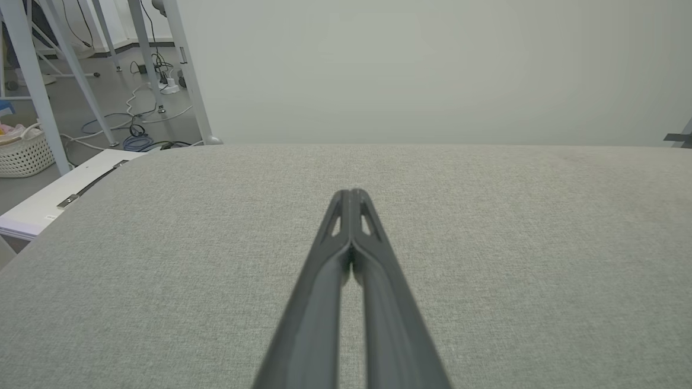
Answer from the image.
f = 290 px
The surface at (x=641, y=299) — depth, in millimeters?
240 millimeters.
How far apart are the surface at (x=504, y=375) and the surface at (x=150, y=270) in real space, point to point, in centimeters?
29.7 centimeters.
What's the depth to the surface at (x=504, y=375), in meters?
0.201 meters.
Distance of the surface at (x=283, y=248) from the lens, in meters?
0.279 meters.
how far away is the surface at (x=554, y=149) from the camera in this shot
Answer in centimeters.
46.8 centimeters.
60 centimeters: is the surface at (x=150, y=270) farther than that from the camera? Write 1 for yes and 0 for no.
0
